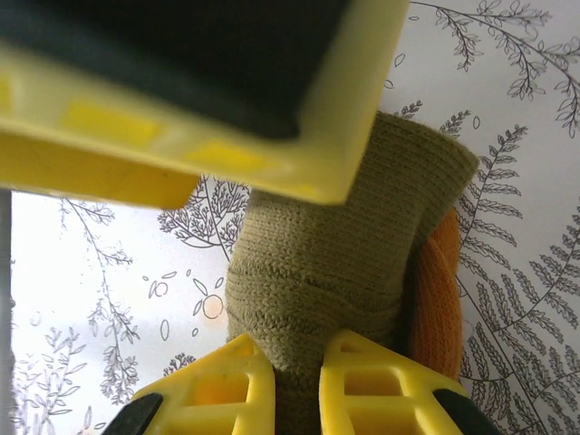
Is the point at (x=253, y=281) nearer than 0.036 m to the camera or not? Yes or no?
No
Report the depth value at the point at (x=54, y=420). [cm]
14.3 cm from the camera.
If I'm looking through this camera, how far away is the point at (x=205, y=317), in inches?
Approximately 5.4 in.
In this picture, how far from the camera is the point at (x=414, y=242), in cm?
The point at (x=414, y=242) sits about 9.4 cm away.
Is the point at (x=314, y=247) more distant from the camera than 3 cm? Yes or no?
Yes
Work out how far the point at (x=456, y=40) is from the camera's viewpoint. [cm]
Its depth is about 14.4 cm.
